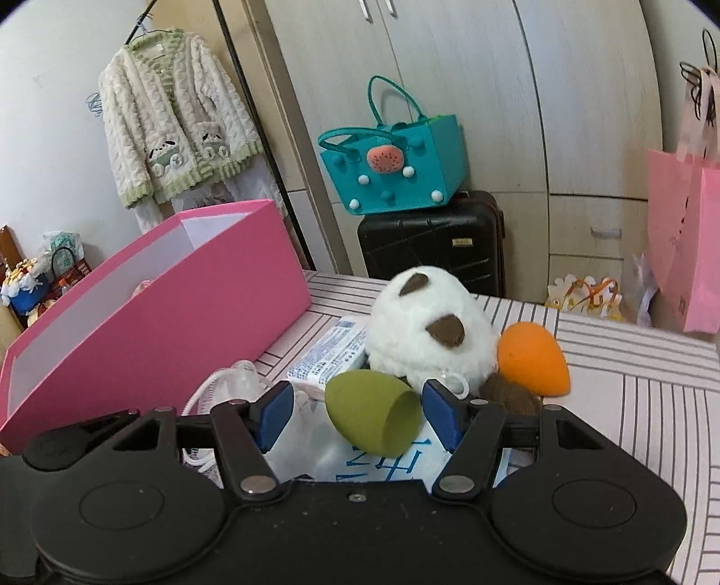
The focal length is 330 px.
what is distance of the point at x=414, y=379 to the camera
Around 6.8 in

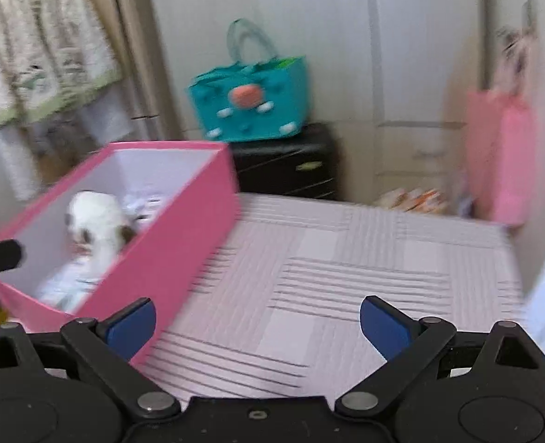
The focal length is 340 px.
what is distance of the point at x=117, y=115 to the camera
Around 51.1 in

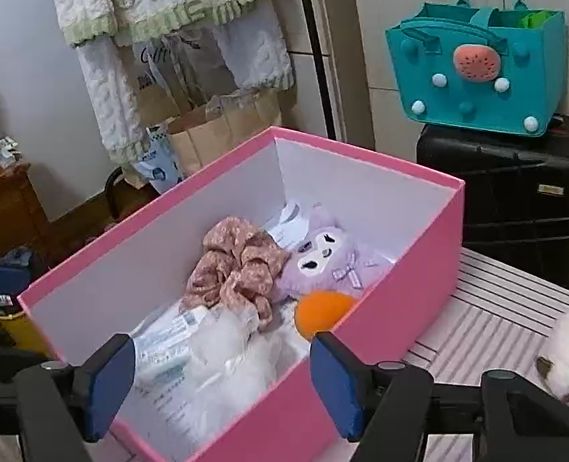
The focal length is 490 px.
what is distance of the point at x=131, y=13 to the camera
Around 40.4 in

